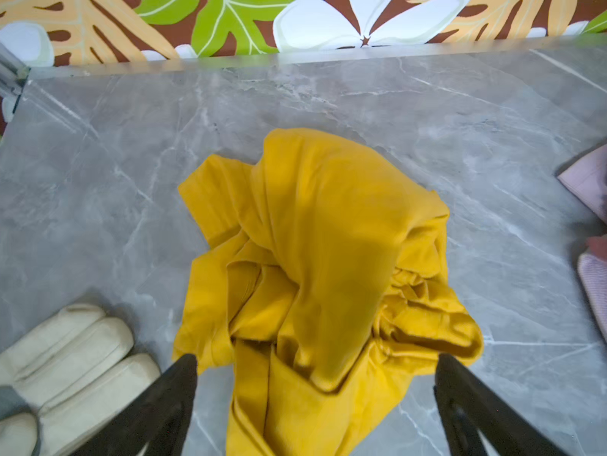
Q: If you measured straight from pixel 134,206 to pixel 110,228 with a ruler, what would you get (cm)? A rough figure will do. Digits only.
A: 3
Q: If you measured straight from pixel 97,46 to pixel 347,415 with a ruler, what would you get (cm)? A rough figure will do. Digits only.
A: 48
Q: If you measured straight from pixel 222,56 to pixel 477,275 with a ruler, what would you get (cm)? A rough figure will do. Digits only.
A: 39
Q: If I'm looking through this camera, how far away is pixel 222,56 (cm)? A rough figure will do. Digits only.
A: 35
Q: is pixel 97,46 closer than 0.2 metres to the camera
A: No.
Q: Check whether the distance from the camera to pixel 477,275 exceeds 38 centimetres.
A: No.
